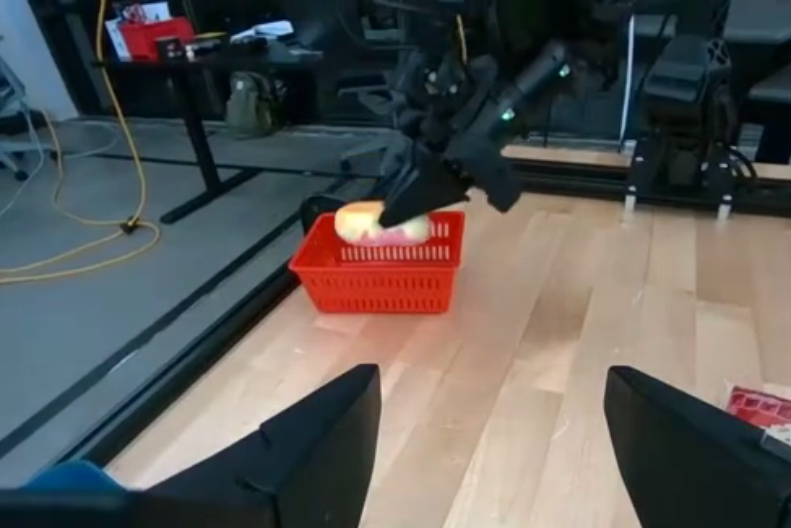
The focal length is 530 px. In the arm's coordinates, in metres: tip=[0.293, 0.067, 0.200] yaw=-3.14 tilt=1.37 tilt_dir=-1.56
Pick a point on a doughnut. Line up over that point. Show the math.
Doughnut: at (358, 225)
Where the gripper would land: below the image
Gap right in the image ≈ -0.090 m
Gap up in the image ≈ 0.345 m
Image right, in the arm's axes = (cos(yaw), sin(yaw)) = (cos(-3.14), sin(-3.14)) = (-1.000, -0.002)
Image up, in the arm's axes = (-sin(yaw), cos(yaw)) = (0.002, -1.000)
Move = gap right × image right + gap up × image up = -0.090 × (-1.000, -0.002) + 0.345 × (0.002, -1.000) = (0.091, -0.345) m
Goal = tip + move = (0.293, 0.067) + (0.091, -0.345) = (0.384, -0.278) m
Length of the move = √(0.091² + (-0.345)²) = 0.357 m
Lined up before moving (within 0.02 m)? 0.357 ≥ 0.02, so no
